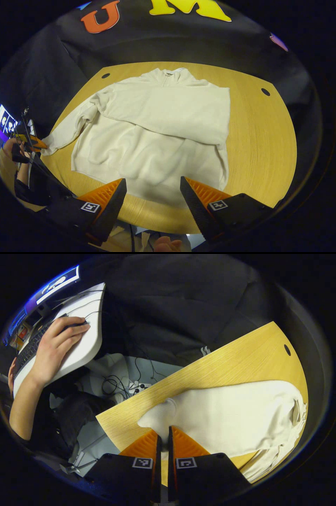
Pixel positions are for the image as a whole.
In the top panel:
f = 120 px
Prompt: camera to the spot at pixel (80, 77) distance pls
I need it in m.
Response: 0.630

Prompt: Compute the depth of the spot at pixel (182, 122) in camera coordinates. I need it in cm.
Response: 29.4

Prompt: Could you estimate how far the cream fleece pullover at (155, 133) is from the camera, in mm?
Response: 285

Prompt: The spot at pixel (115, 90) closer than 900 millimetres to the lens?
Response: Yes

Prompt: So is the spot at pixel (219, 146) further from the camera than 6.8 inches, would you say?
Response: Yes

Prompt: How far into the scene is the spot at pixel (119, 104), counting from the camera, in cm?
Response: 36.3

